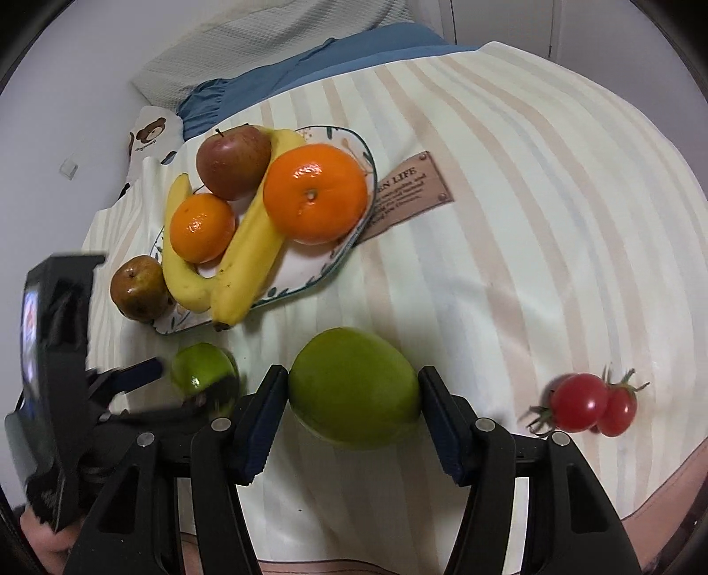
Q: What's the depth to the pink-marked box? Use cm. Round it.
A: Not in this picture.
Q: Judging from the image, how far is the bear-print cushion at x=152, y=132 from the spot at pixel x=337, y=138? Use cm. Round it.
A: 119
